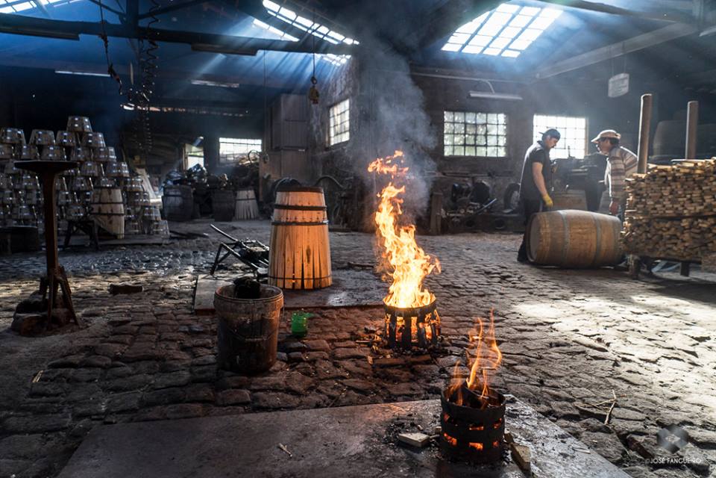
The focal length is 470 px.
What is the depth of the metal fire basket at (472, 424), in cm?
199.2
